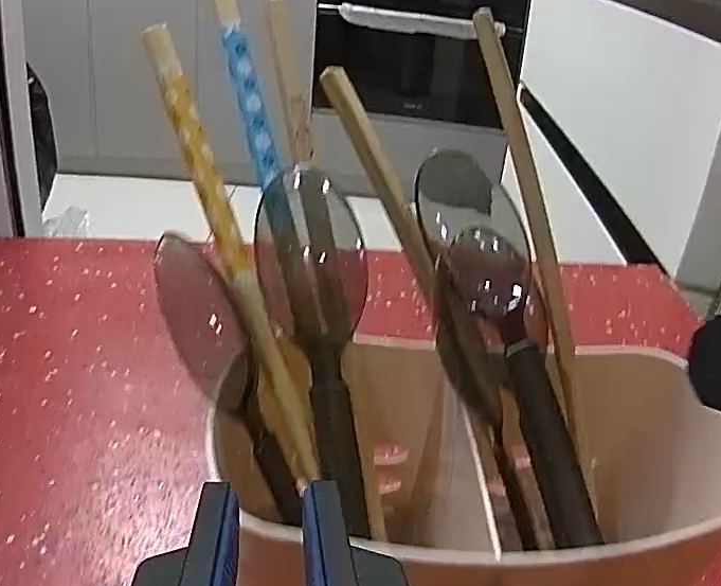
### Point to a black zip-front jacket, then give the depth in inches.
Not in frame.

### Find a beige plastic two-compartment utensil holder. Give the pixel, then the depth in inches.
(667, 542), 6 inches

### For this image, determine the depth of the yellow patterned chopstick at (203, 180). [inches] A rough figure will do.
7

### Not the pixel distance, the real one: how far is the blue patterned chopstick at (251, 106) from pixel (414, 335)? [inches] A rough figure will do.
11

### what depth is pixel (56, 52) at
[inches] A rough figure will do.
70

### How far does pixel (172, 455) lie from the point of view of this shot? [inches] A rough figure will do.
12

